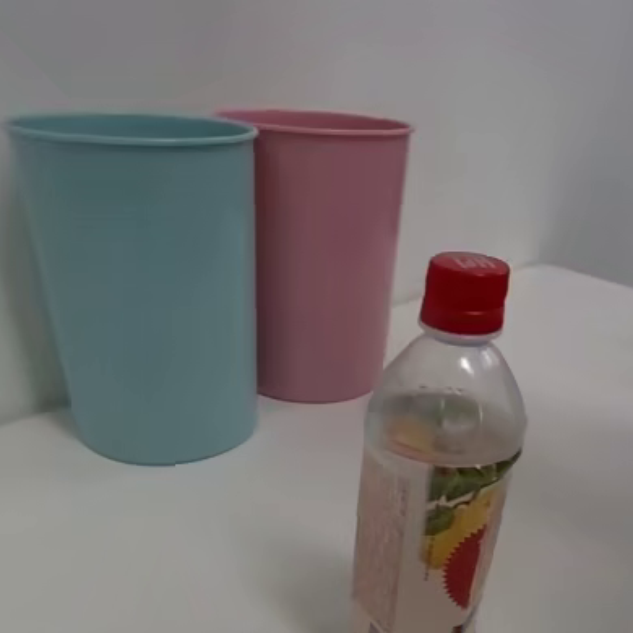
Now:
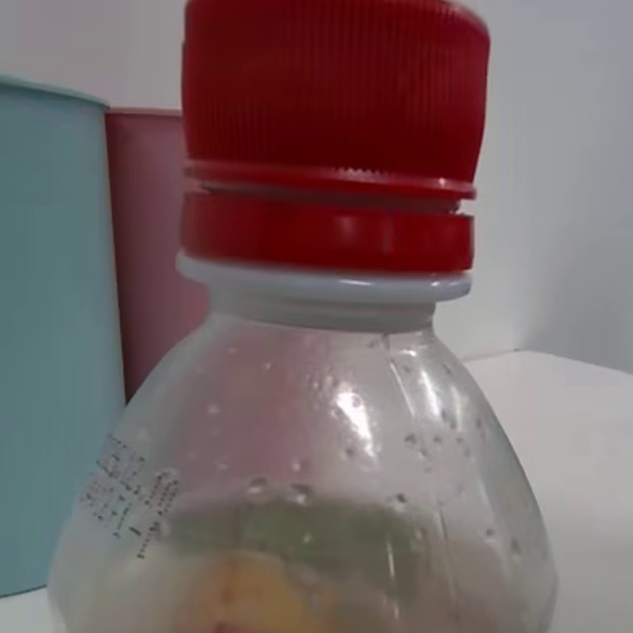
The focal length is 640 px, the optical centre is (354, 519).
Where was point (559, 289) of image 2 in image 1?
[570, 208]
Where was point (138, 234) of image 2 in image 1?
[264, 212]
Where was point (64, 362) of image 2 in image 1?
[232, 310]
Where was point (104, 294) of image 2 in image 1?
[252, 261]
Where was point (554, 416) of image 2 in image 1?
[558, 328]
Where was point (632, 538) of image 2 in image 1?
[606, 423]
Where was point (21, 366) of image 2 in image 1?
[211, 314]
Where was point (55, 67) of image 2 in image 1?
[190, 77]
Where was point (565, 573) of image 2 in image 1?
[555, 447]
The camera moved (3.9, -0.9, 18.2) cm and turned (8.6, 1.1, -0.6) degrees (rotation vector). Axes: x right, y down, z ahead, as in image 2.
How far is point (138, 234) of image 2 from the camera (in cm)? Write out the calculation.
In image 1: (264, 212)
Lens distortion: small
With the camera's turn undone = (264, 212) rotated by (-8.6, -1.1, 0.6) degrees = (259, 321)
Disparity in x = 259 - 138 = 121 px
Pixels from centre = 259 - 354 = -95 px
Depth = (focal length · move right - pixels from centre · move ahead) / disparity = (640 · 3.9 - (-95) · 18.2) / 121 = (2496 - (-1729)) / 121 = 4225 / 121 = 34.9 cm
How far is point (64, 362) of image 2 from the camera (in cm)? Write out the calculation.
In image 1: (232, 310)
Lens distortion: small
With the camera's turn undone = (232, 310) rotated by (-8.6, -1.1, 0.6) degrees = (226, 410)
Disparity in x = 226 - 64 = 162 px
Pixels from centre = 226 - 354 = -128 px
Depth = (focal length · move right - pixels from centre · move ahead) / disparity = (640 · 3.9 - (-128) · 18.2) / 162 = (2496 - (-2329.6)) / 162 = 4825.6 / 162 = 29.8 cm
